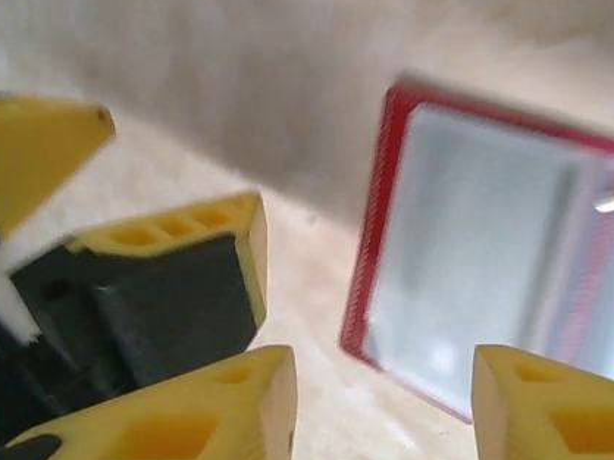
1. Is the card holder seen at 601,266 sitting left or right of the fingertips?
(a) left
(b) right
(b)
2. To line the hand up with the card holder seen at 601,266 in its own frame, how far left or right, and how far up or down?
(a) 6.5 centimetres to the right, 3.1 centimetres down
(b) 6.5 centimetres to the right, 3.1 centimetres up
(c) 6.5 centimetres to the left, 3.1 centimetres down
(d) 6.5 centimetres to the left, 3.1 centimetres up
(a)
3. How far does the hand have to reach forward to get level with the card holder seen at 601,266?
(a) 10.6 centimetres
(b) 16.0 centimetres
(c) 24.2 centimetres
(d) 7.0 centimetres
(d)
